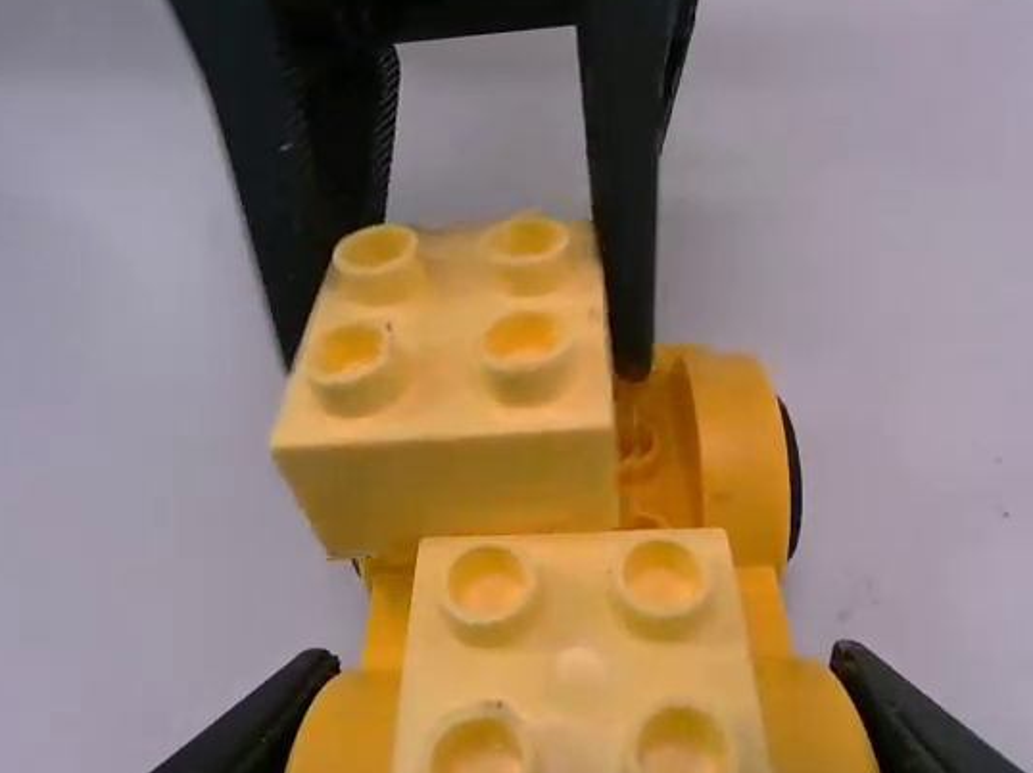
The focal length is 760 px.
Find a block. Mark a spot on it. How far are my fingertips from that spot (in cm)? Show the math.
Where the fingertips would meet: at (580, 689), depth ≈ 9.5 cm
Block: at (578, 706), depth ≈ 6.3 cm
Forward = object depth − fingertip depth = 6.3 − 9.5 = -3.2 cm
Right of the fingertips ≈ 0.0 cm
Down from the fingertips ≈ -1.0 cm
Distance = √(forward² + right² + down²) = √((-3.2)² + 0.0² + (-1.0)²) = 3.4 cm
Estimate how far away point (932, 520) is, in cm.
12.4
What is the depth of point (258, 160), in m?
0.08
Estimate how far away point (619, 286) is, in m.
0.09
